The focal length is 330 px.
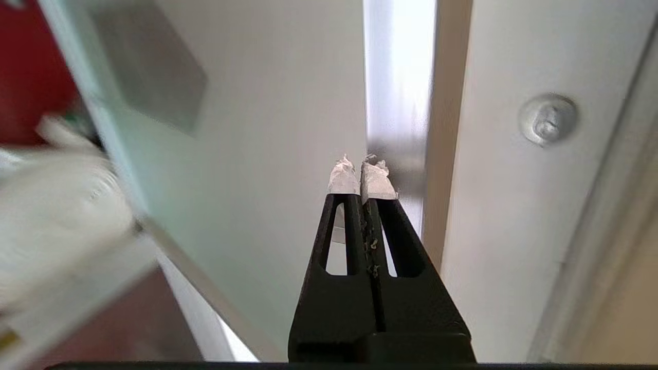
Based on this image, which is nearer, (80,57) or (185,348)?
(80,57)

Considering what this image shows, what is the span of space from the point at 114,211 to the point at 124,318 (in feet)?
0.682

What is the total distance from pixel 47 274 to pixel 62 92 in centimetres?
31.7

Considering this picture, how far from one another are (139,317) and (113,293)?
0.297 feet

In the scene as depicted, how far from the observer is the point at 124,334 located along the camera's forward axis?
2.078ft

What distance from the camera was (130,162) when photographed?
0.539 m

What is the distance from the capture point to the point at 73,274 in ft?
1.805

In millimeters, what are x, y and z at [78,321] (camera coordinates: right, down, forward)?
(-424, 229, 553)

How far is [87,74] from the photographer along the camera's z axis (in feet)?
1.577

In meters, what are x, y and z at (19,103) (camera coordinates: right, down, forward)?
(-0.517, -0.136, 0.547)

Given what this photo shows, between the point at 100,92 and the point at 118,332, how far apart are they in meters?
0.439

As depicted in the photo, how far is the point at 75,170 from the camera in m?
0.535

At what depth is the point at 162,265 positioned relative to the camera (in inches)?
26.75

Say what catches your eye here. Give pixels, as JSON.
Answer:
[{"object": "door", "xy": [246, 154]}]

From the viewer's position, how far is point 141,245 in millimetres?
626

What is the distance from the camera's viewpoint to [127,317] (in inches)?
24.92

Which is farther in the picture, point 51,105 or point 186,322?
point 186,322
